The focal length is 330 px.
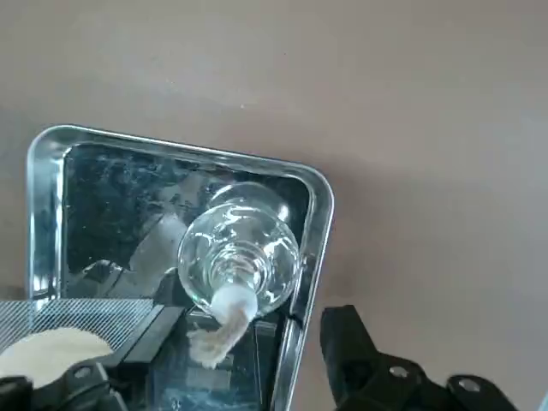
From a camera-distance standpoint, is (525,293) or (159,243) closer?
(159,243)

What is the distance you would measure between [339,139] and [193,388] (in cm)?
23.7

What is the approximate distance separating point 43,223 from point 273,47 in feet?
0.660

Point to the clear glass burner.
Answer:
(241, 253)

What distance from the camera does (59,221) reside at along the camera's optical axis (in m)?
0.240

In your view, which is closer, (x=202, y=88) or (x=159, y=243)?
(x=202, y=88)

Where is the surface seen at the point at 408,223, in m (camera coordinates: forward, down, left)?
(0.254, 0.011, -0.102)

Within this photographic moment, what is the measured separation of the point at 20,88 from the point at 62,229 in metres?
0.100

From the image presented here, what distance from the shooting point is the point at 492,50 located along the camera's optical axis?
0.228m

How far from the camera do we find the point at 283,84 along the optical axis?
0.749 ft

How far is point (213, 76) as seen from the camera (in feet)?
0.740

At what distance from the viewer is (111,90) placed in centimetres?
22.5

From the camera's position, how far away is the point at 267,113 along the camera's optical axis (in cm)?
23.2

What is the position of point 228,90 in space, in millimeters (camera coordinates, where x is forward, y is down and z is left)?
(228, -82, 33)

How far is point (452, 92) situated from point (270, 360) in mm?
250

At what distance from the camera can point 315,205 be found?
0.795 ft

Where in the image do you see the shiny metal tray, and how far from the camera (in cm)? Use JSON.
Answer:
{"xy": [172, 147], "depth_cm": 22.1}

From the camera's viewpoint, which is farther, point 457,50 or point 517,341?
point 517,341

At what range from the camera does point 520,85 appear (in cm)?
23.4
